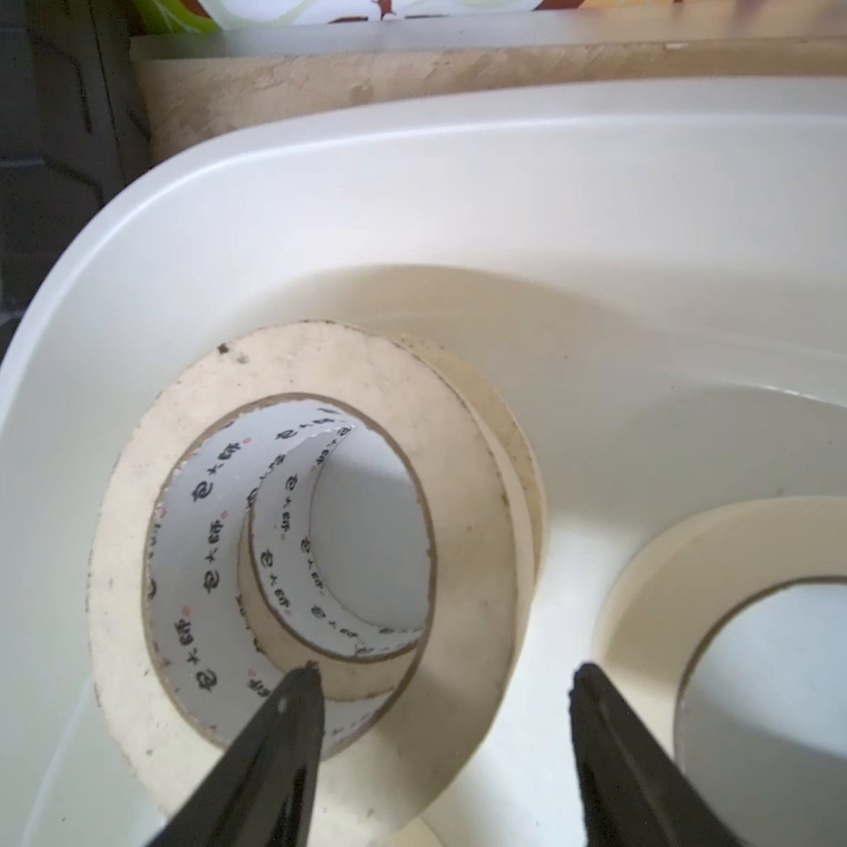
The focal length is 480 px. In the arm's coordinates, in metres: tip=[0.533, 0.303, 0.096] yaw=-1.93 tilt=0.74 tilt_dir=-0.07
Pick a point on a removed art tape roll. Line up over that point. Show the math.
Removed art tape roll: at (303, 395)
Where the gripper would land: (442, 694)
Error right in the picture ≈ -0.033 m
Error up in the picture ≈ 0.058 m
Picture right, in the arm's axes = (cos(yaw), sin(yaw)) = (cos(-1.93), sin(-1.93)) = (-0.352, -0.936)
Picture up, in the arm's axes = (-sin(yaw), cos(yaw)) = (0.936, -0.352)
Move = error right * picture right + error up * picture up = -0.033 * (-0.352, -0.936) + 0.058 * (0.936, -0.352) = (0.066, 0.010) m
New position = tip + move = (0.533, 0.303) + (0.066, 0.010) = (0.599, 0.313) m
Length of the move = sqrt(0.066^2 + 0.010^2) = 0.067 m
Lined up already (within 0.02 m)? 0.067 >= 0.02, so no
